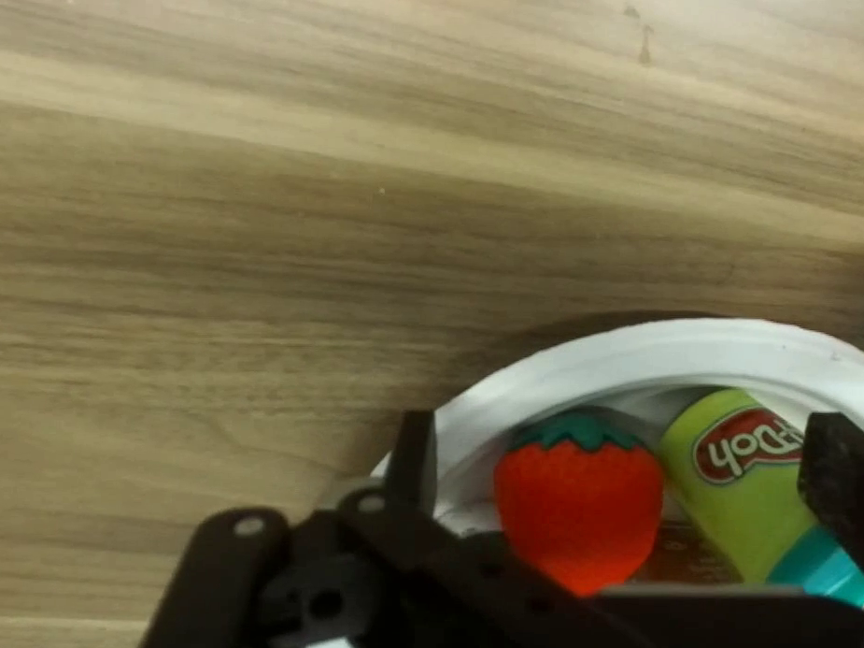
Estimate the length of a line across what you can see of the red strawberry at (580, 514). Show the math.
Real size: about 4.2 cm
Opposite edges: (499, 519), (661, 511)
Size in the image = sqrt((661 - 499)^2 + (519 - 511)^2) = 162 px
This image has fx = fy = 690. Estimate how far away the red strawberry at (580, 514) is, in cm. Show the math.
Distance = focal length * real size / size in the image = 690 * 4.2 / 162 = 17.9 cm
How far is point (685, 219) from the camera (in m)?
0.19
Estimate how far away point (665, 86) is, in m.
0.17
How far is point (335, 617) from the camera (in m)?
0.12
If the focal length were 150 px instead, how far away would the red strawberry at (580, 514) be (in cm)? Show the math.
Distance = focal length * real size / size in the image = 150 * 4.2 / 162 = 3.9 cm
